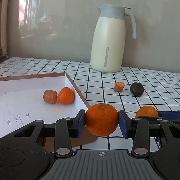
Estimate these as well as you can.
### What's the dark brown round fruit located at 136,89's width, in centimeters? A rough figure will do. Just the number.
4

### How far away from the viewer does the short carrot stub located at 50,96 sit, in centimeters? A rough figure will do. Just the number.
28

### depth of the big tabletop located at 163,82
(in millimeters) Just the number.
507

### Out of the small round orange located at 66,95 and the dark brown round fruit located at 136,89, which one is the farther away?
dark brown round fruit

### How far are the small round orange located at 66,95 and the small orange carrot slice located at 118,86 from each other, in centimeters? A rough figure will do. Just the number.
16

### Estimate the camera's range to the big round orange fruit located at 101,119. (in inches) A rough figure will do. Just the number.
5

